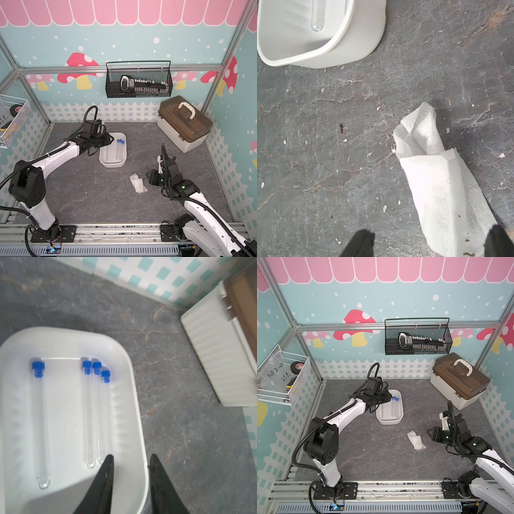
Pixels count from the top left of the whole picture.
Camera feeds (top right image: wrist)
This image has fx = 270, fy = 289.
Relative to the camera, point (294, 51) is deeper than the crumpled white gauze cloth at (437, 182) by 14.6 cm.
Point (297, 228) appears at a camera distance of 36.7 cm.
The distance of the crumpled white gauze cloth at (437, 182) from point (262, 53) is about 24.7 cm.
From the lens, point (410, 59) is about 27.5 cm away.
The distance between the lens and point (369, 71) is 31.0 cm.
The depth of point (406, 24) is 28.1 cm.
